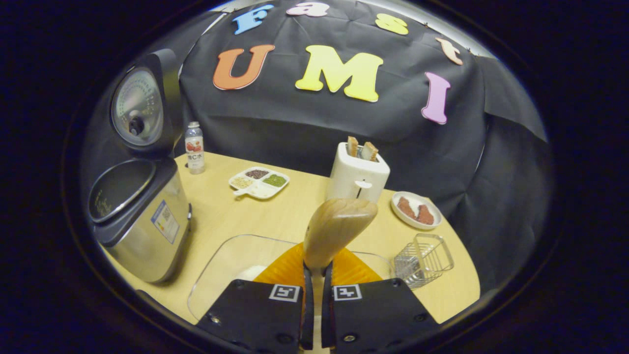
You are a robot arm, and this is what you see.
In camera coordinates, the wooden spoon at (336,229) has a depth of 7.7 cm.
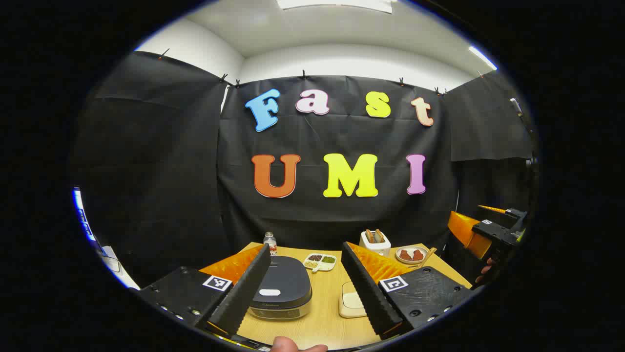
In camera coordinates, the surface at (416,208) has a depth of 81.8 cm.
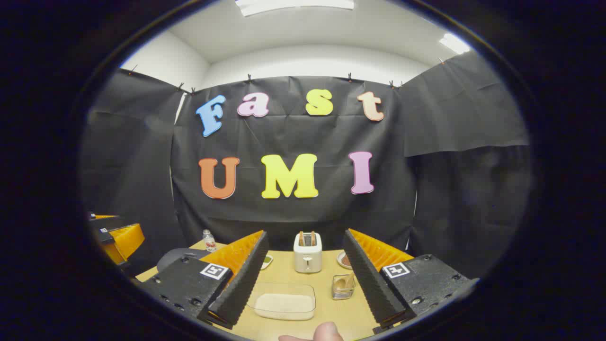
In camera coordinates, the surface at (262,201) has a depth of 94.4 cm.
